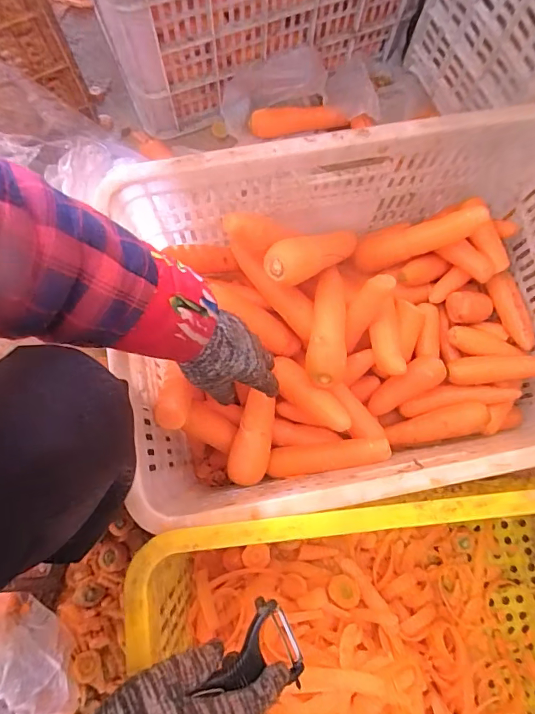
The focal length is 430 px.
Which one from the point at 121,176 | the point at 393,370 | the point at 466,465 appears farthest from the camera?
the point at 393,370

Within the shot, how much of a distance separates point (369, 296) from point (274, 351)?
15.3 cm

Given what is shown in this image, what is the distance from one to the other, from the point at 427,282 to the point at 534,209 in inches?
5.91

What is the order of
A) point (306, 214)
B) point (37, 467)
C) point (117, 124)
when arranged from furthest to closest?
point (117, 124) > point (306, 214) > point (37, 467)

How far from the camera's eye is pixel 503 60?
0.61m

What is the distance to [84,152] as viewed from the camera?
592mm

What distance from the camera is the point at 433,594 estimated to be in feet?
1.97

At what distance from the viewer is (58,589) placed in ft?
2.04

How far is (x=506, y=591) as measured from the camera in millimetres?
613

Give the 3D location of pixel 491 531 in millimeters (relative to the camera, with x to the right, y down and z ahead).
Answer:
(328, 254, 631)

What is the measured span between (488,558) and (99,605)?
55.7 cm

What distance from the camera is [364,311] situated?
0.53m

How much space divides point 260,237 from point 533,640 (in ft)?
2.17

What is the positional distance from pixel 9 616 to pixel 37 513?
486mm

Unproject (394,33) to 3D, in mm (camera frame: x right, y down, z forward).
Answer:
(225, -575, 767)

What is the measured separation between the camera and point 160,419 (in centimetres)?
45.4

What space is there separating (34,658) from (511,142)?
2.775ft

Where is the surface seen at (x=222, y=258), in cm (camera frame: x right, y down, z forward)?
(-6.1, -13.5, 59.2)

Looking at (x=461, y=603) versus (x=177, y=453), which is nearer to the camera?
(x=177, y=453)

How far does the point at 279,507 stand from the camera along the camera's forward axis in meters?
0.37

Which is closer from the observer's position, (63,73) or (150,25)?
(150,25)

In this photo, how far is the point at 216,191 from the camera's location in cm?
48.8
